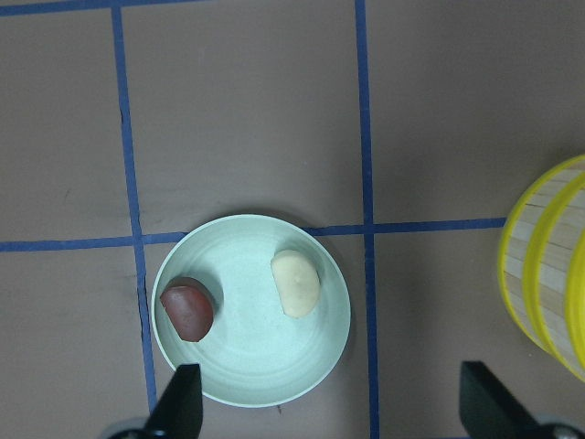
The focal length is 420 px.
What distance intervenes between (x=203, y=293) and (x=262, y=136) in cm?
16.8

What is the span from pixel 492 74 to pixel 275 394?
1.284 ft

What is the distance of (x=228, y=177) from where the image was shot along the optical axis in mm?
438

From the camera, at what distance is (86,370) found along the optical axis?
46.7 centimetres

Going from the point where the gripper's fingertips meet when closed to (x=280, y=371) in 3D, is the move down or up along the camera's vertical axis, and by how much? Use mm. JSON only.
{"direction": "down", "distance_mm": 103}

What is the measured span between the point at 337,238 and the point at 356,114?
12.7cm

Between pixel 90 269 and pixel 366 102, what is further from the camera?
pixel 90 269

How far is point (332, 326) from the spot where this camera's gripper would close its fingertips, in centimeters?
28.6

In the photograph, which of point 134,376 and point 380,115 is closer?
point 380,115

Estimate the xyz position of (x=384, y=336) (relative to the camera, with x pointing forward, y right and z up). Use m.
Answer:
(0.452, 0.095, -0.122)

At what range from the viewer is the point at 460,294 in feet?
1.46

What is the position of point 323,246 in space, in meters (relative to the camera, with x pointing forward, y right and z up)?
(0.443, 0.029, -0.026)

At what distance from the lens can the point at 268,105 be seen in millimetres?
428

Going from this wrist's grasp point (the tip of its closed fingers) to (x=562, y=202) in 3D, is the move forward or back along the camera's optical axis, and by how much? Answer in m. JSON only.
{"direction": "forward", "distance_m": 0.189}

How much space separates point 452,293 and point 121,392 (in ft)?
1.23

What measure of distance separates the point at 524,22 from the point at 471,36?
5.3 cm

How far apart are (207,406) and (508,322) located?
337mm

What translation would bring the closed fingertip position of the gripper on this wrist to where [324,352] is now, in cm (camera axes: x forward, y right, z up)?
(28.0, 1.9, -7.9)

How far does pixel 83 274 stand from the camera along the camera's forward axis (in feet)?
1.49

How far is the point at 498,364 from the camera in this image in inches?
17.76

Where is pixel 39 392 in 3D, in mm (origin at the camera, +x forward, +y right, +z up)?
(471, -285, -192)

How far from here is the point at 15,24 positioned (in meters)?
0.43

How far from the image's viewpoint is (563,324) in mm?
325

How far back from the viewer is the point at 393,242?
44.0 cm

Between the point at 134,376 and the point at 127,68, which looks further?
the point at 134,376
